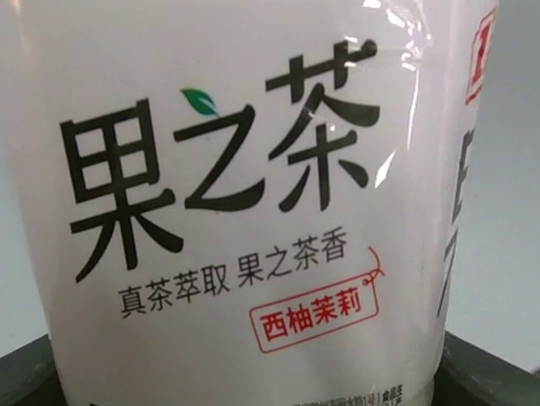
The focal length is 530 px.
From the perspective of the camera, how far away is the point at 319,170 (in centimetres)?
6.7

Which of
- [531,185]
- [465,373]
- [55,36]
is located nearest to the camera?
[55,36]

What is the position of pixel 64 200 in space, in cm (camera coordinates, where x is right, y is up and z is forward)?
(-2.7, 0.0, 6.8)

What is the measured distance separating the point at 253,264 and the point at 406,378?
0.102 feet

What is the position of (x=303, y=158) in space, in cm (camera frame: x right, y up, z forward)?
(0.4, 0.5, 6.6)

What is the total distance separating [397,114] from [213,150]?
2.4 cm

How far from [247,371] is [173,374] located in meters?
0.011

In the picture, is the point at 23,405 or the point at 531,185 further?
the point at 531,185

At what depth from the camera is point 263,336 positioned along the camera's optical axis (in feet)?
0.230

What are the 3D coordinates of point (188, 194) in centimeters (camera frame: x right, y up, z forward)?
(-1.0, 0.1, 6.6)

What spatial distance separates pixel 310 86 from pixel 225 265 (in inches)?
0.98

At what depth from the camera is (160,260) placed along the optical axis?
0.068 meters

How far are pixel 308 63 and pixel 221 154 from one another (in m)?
0.015

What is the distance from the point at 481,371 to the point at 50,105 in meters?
0.080

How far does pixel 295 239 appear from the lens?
0.068 m

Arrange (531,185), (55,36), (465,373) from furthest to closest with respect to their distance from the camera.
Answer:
(531,185)
(465,373)
(55,36)

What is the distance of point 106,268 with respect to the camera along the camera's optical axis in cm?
6.9

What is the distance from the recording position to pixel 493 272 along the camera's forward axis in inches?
11.95

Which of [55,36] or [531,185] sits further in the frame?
[531,185]

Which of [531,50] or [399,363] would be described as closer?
[399,363]

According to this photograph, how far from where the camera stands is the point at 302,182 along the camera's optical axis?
0.219 ft

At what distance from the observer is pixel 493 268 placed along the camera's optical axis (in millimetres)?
304

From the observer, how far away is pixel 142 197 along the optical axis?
6.6 cm
